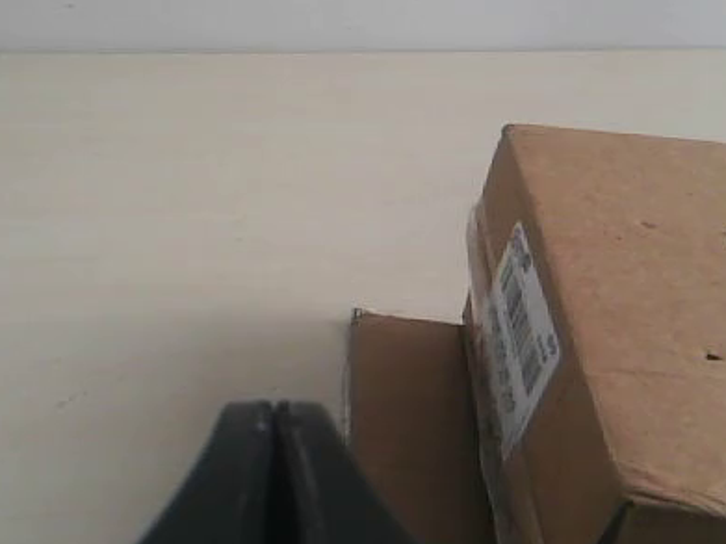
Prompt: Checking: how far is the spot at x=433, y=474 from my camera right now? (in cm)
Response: Roughly 34.8 cm

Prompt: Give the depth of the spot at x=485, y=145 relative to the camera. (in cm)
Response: Roughly 58.1 cm

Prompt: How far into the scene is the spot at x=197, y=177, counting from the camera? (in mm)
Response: Roughly 515 mm

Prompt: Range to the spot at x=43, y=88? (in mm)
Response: Roughly 582 mm

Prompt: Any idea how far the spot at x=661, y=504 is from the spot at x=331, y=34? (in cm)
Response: Roughly 50.9 cm

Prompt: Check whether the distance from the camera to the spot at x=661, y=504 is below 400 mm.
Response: Yes

